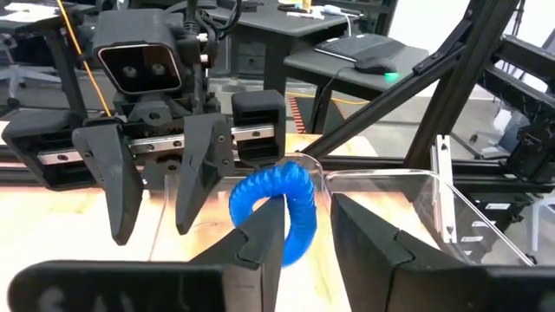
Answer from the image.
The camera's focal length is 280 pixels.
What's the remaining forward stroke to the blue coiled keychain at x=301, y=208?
6 mm.

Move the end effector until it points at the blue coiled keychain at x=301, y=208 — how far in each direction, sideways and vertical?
Left 1 mm; down 4 mm.

